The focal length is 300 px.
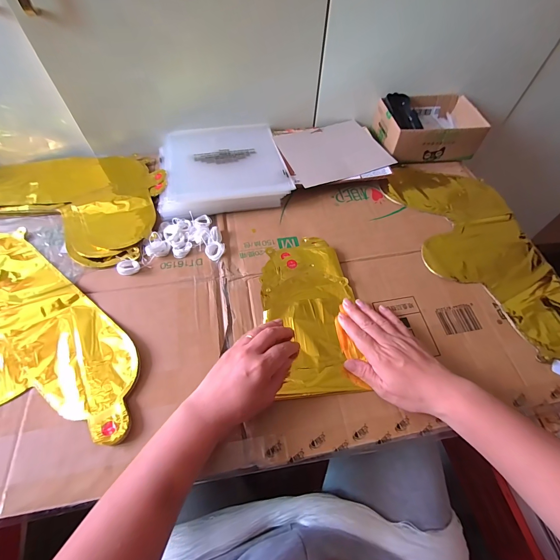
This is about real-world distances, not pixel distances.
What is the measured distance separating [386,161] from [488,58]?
1.243 ft

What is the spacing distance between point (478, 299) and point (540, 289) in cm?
10.3

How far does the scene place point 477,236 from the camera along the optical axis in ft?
1.639

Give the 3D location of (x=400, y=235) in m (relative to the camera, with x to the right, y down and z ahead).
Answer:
(0.204, -0.075, 0.501)

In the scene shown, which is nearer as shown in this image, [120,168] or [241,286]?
[241,286]

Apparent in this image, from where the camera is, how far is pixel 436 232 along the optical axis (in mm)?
506

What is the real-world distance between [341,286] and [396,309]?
8.6 cm

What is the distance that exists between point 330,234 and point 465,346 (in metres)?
0.258

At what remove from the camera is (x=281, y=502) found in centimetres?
43.4

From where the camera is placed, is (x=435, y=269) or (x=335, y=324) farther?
(x=435, y=269)

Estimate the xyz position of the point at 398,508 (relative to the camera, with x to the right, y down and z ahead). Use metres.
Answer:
(0.162, 0.312, 0.406)

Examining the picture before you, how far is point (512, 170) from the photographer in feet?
3.829

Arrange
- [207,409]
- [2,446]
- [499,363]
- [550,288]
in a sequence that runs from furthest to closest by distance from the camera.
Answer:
[550,288] → [499,363] → [2,446] → [207,409]

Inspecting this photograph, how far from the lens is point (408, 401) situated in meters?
0.333

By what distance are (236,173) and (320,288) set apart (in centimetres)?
27.3

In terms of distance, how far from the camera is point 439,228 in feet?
1.678

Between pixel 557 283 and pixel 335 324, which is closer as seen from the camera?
pixel 335 324

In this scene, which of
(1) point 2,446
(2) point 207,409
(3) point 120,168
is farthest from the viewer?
(3) point 120,168

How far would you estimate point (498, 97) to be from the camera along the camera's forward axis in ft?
2.268

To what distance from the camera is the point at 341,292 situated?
0.434 m

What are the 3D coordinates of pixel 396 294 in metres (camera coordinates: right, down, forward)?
(0.174, 0.021, 0.443)

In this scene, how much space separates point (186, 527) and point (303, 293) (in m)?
0.354

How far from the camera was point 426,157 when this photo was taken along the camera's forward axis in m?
0.601
